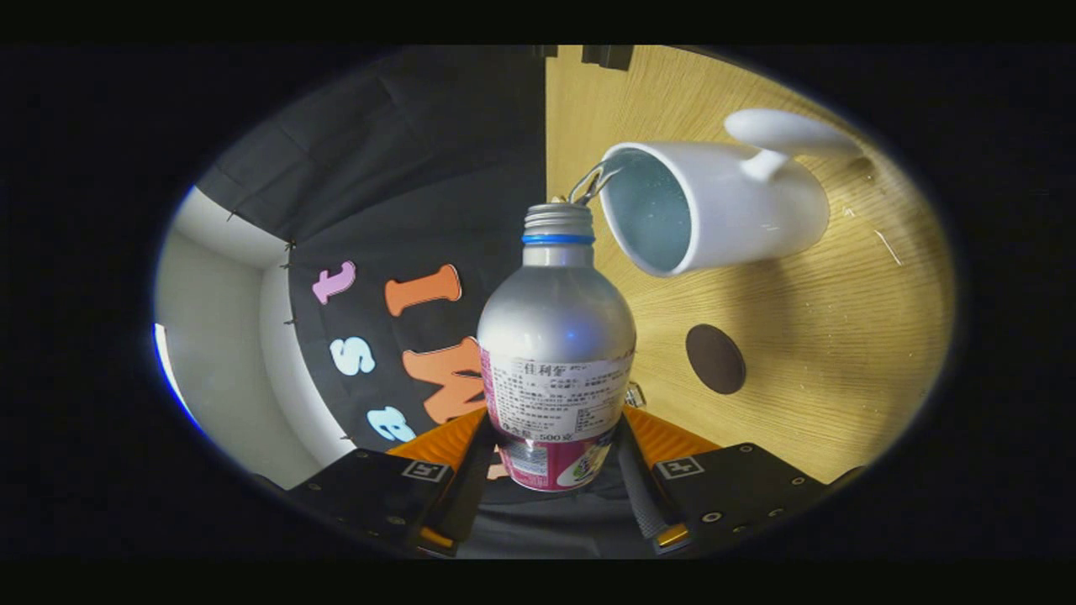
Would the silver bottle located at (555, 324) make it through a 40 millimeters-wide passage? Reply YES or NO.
NO

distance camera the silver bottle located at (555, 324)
Depth: 9.1 centimeters.

